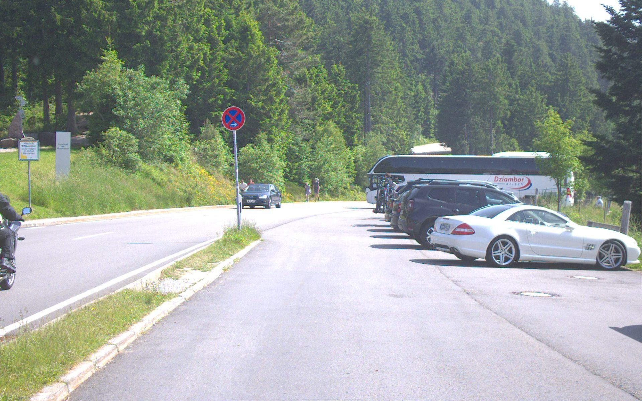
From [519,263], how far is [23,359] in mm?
16144

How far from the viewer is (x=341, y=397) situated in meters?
8.33

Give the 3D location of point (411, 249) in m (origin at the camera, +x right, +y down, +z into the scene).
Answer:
(2.20, 1.24, 27.16)

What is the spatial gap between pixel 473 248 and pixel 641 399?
14.7m

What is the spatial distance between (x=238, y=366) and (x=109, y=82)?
203 ft

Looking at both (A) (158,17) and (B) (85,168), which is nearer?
(B) (85,168)

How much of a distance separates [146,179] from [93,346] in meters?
55.1

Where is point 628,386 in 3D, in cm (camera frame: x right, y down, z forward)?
(244, 149, 903)

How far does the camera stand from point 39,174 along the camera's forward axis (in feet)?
182

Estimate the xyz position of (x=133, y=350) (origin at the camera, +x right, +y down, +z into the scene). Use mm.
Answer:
(-1696, 1401, 10484)

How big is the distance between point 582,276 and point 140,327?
12.5 meters

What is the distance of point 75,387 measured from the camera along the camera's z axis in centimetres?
813

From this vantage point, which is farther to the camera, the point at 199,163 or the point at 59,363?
the point at 199,163

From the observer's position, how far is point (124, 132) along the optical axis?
64792 mm

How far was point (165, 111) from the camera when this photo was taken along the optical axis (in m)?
72.0

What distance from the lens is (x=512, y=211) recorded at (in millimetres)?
23450

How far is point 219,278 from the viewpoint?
18.3 meters

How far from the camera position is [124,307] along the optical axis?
42.1 ft

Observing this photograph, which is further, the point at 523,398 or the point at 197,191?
the point at 197,191

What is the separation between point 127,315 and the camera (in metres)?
12.2

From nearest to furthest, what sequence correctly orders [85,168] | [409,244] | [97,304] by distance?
[97,304]
[409,244]
[85,168]

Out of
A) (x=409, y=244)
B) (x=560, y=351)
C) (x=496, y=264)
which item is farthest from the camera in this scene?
(x=409, y=244)

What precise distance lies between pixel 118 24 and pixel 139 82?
27.4 feet
